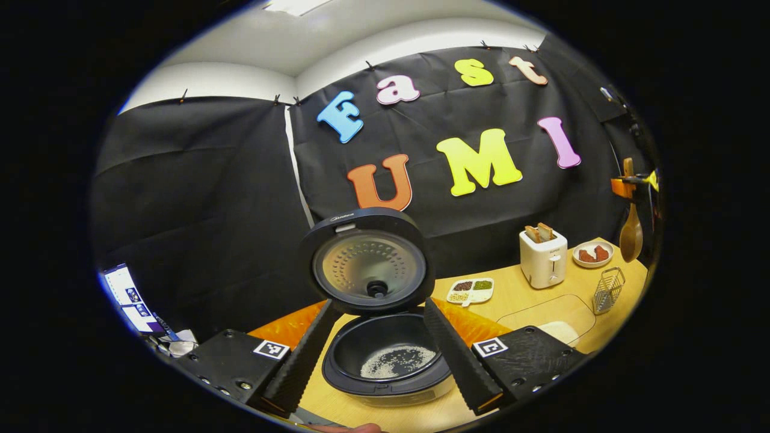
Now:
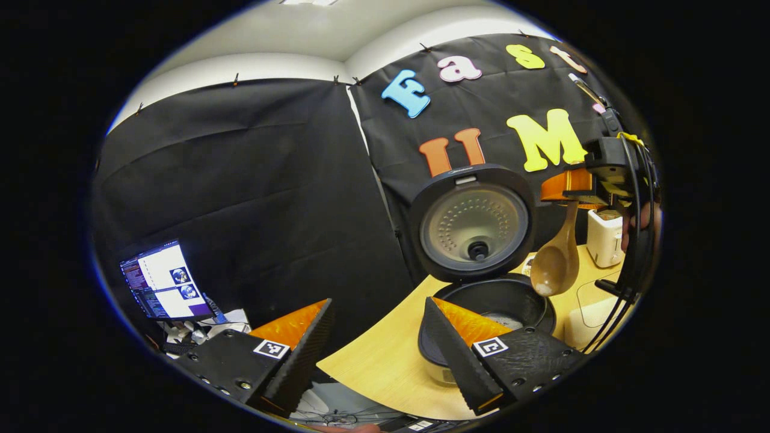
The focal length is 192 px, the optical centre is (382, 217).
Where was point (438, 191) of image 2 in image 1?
[321, 237]
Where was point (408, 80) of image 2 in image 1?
[345, 102]
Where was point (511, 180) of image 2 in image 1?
[394, 226]
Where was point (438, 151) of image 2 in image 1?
[365, 178]
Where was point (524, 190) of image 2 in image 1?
[412, 234]
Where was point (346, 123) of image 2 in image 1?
[277, 148]
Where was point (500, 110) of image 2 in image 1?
[432, 134]
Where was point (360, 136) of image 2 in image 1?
[291, 162]
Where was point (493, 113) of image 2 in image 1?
[424, 138]
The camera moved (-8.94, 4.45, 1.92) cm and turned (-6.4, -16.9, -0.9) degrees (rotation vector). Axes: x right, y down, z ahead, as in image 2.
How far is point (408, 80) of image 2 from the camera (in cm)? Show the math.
Same point in image 1: (345, 102)
Lens distortion: too large to triangulate
Estimated depth ≈ 80.9 cm
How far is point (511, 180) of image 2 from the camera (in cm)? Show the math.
Same point in image 1: (394, 226)
Lens distortion: too large to triangulate
Estimated depth ≈ 22.1 cm
